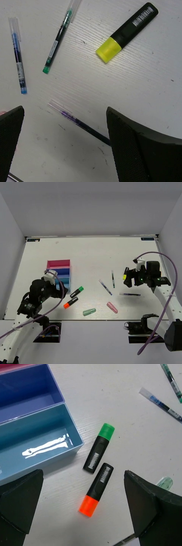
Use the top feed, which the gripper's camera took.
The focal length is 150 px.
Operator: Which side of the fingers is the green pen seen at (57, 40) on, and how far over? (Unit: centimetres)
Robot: 1.7 to the left
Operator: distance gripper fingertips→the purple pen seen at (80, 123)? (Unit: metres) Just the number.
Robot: 0.118
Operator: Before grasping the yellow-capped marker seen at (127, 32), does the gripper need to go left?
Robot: no
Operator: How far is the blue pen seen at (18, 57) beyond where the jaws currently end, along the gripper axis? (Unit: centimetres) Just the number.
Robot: 14.0
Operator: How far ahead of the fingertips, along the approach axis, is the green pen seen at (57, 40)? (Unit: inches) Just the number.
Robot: 5.8
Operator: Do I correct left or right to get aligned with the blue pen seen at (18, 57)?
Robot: left
